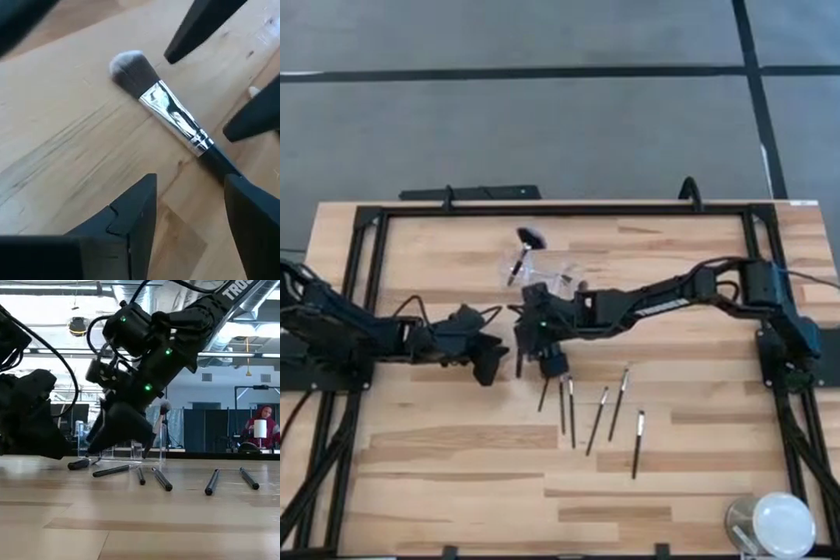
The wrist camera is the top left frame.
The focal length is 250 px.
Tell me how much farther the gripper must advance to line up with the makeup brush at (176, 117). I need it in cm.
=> Looks like 4.2 cm.
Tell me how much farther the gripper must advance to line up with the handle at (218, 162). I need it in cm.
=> Looks like 3.2 cm.
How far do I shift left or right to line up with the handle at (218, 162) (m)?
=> Close to 0.017 m to the right.
